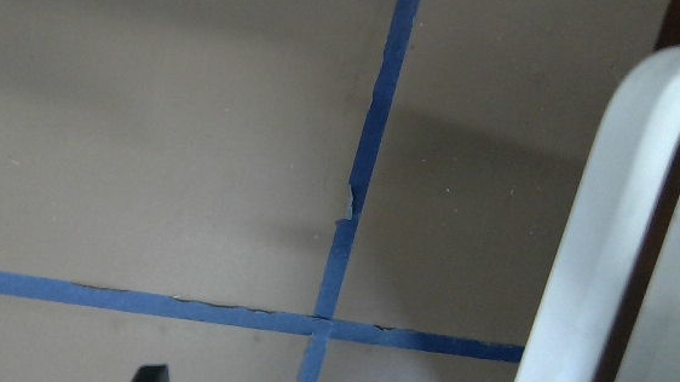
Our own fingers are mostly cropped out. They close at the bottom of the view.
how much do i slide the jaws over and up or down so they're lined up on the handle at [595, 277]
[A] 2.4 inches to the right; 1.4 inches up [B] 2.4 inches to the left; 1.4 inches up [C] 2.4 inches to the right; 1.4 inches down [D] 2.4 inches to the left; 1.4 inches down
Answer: A
